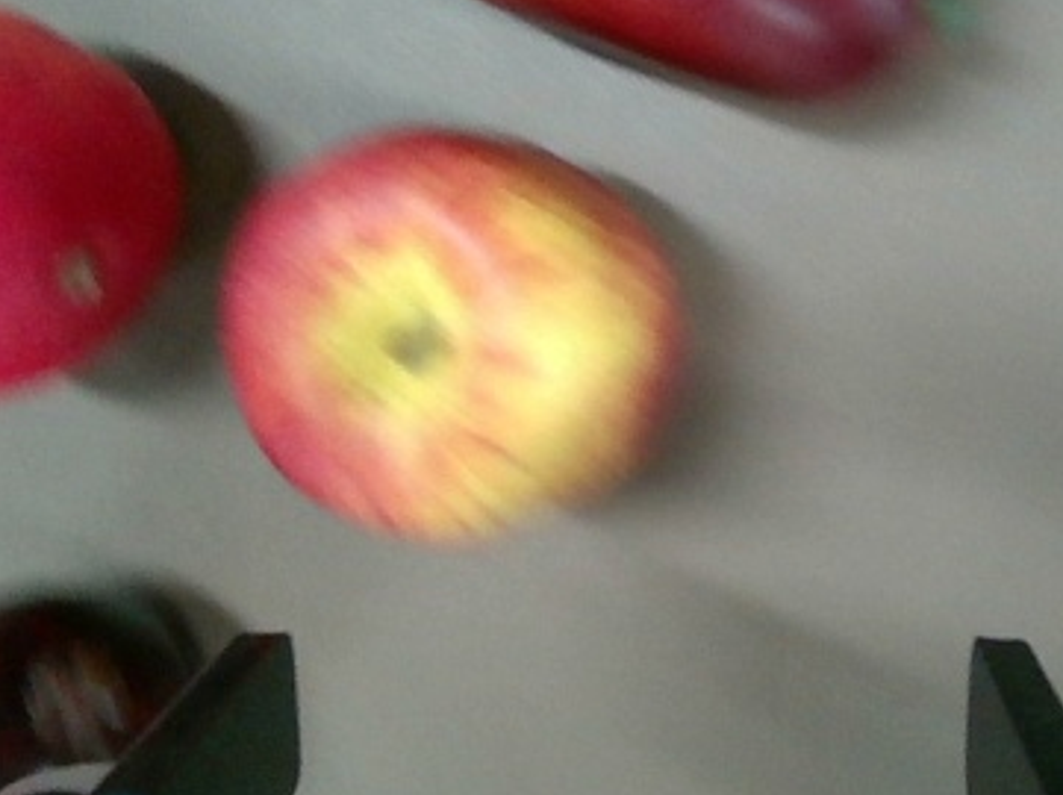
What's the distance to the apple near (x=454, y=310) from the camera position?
around 17.6 centimetres
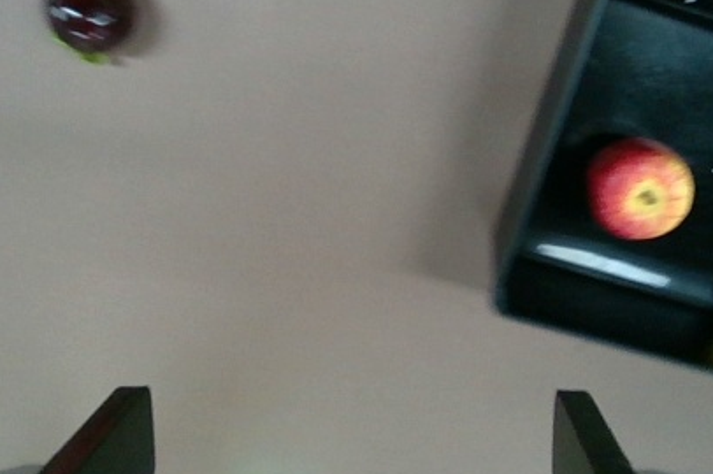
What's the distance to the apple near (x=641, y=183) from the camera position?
around 46.7 centimetres
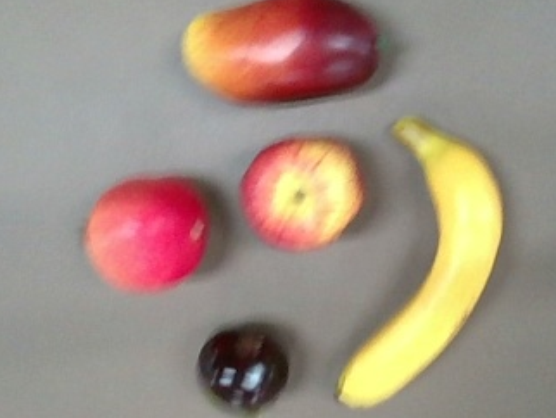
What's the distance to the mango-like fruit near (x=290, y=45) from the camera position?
around 38.5 centimetres
